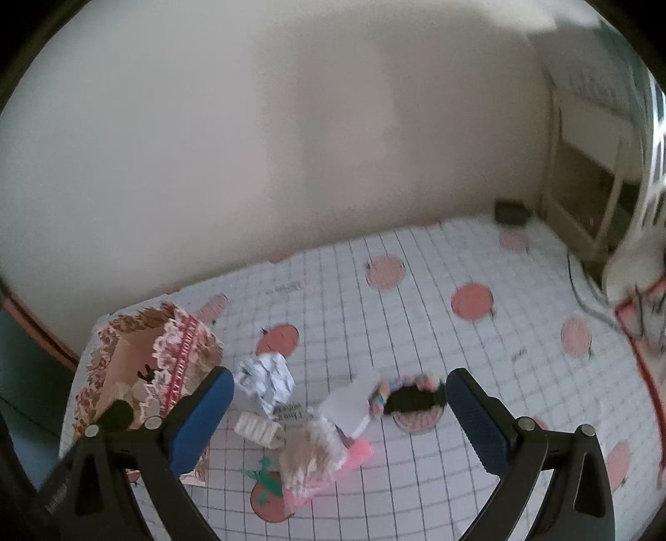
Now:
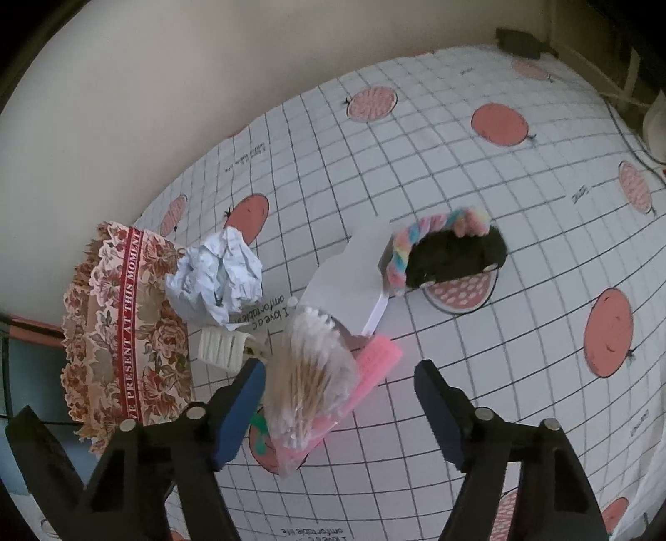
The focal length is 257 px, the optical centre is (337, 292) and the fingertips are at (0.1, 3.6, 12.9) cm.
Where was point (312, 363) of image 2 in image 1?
[322, 447]
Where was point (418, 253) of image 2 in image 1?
[393, 396]
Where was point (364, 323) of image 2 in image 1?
[354, 430]
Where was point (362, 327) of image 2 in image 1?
[352, 433]
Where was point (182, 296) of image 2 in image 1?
[241, 388]
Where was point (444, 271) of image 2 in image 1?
[407, 407]
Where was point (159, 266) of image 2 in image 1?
[204, 353]
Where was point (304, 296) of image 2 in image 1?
[320, 409]
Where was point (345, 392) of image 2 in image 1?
[338, 466]
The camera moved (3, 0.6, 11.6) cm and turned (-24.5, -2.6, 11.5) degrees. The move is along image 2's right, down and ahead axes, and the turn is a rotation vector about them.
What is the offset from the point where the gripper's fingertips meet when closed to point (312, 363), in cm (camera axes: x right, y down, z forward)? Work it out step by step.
In image 1: (322, 447)
Lens distortion: too large to triangulate
Depth: about 14.3 cm
Right of the camera = (x - centre x) * depth / focal length = (312 - 337) * 14.3 / 257 = -1.4 cm
Down from the camera = (y - centre y) * depth / focal length = (363 - 292) * 14.3 / 257 = 4.0 cm
Offset = (right, down, depth) - fingertips = (-1.4, 4.0, 14.3) - (0.1, 3.6, 12.9) = (-1.5, 0.4, 1.4) cm
Between the fingers? maybe
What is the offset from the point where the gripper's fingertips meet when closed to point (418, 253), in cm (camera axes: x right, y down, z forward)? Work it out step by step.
In image 1: (393, 396)
Lens distortion: too large to triangulate
Depth: about 15.5 cm
Right of the camera: about 5.1 cm
Down from the camera: about -2.5 cm
Offset = (right, down, depth) - fingertips = (5.1, -2.5, 15.5) - (0.1, 3.6, 12.9) = (5.0, -6.1, 2.6) cm
Between the fingers? no
